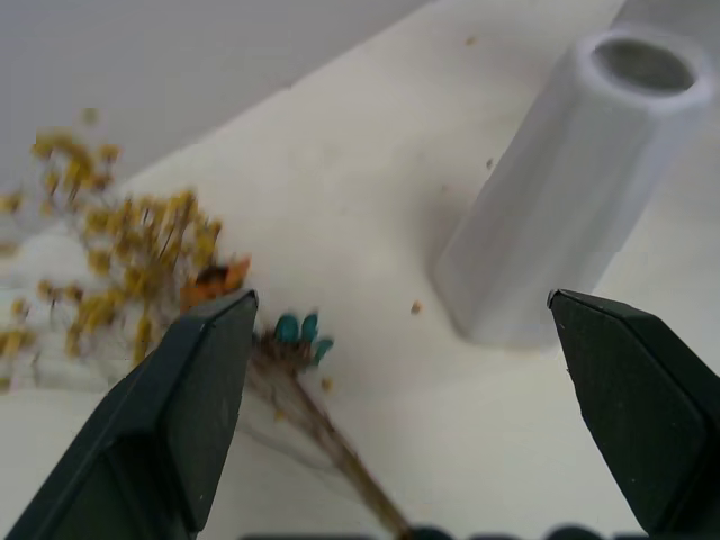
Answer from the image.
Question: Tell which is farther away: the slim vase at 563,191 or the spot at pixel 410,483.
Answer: spot at pixel 410,483

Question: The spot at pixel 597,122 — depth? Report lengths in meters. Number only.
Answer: 0.135

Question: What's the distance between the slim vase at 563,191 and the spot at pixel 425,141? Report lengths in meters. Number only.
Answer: 0.181

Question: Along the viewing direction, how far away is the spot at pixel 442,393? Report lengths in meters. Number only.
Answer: 0.225

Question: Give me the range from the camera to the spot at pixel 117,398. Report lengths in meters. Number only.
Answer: 0.064

